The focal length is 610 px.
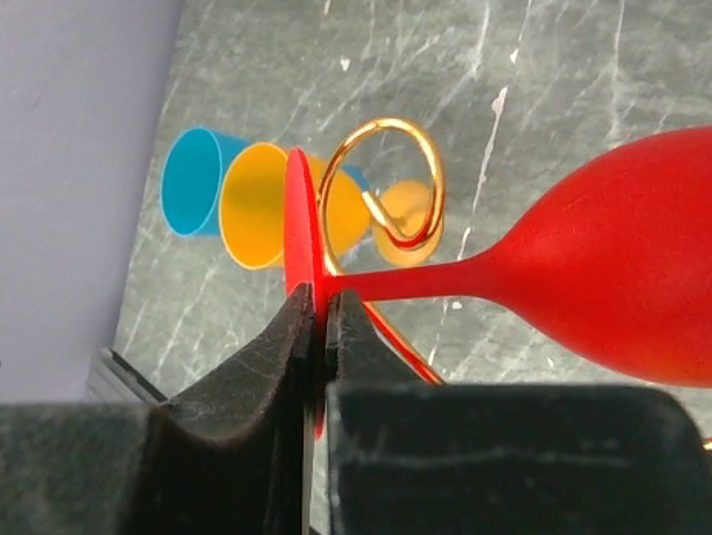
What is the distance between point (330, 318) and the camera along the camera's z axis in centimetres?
12.2

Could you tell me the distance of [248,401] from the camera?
80 mm

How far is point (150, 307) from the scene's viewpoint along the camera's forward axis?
79.9 centimetres

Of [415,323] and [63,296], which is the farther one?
[63,296]

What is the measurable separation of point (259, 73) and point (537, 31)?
0.327 meters

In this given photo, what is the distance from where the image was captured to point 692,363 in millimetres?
151

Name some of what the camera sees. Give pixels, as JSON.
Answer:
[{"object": "wine glass rack", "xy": [387, 167]}, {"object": "red wine glass", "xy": [680, 259]}]

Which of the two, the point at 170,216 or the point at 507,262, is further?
the point at 170,216

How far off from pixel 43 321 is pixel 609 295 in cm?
81.9

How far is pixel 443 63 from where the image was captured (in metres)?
0.502

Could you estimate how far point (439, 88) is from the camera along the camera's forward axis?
50.3 centimetres

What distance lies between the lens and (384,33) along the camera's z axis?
54.4 centimetres

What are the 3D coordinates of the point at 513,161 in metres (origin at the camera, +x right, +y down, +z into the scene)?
(0.120, -0.081, 0.458)

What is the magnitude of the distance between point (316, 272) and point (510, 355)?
34.2cm

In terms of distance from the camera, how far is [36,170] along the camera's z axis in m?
0.741

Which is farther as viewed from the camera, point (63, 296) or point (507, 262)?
point (63, 296)

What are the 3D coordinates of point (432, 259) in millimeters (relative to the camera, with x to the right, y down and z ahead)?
(63, -7, 507)

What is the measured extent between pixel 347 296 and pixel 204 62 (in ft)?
2.228
